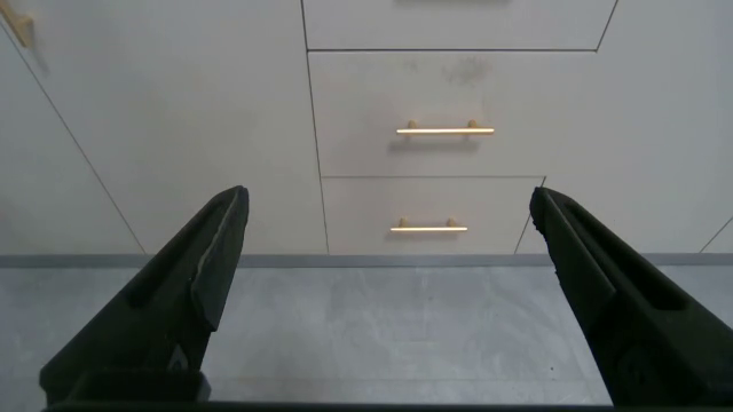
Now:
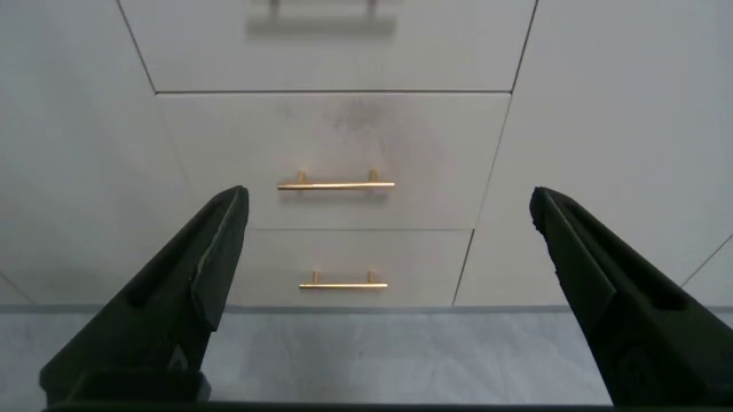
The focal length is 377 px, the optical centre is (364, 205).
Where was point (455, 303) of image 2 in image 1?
[517, 251]
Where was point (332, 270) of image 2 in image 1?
[418, 217]
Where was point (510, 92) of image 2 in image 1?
[595, 50]
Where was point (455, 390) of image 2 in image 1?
[518, 327]
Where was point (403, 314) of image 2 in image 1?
[464, 266]
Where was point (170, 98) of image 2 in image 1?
[320, 55]
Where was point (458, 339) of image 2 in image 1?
[516, 286]
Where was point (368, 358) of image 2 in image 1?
[438, 302]
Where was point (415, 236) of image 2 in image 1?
[495, 183]
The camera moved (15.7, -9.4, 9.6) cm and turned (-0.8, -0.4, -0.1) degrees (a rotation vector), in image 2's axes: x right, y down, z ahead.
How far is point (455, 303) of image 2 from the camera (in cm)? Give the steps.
Same point in image 1: (517, 251)
Lens distortion: small
Corrected for the turn = (517, 251) rotated by (0.8, 0.4, 0.1) degrees = (520, 246)
Disparity in x = 520 - 455 = 65 px
Pixels from centre = 520 - 364 = 156 px
Depth = (focal length * move right - pixels from centre * move ahead) / disparity = (377 * 15.7 - 156 * 9.6) / 65 = (5918.9 - 1497.6) / 65 = 4421.3 / 65 = 68.0 cm
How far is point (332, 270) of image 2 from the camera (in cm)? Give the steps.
Same point in image 1: (418, 217)
Lens distortion: small
Corrected for the turn = (418, 217) rotated by (0.8, 0.4, 0.1) degrees = (421, 212)
Disparity in x = 421 - 332 = 89 px
Pixels from centre = 421 - 364 = 57 px
Depth = (focal length * move right - pixels from centre * move ahead) / disparity = (377 * 15.7 - 57 * 9.6) / 89 = (5918.9 - 547.2) / 89 = 5371.7 / 89 = 60.4 cm
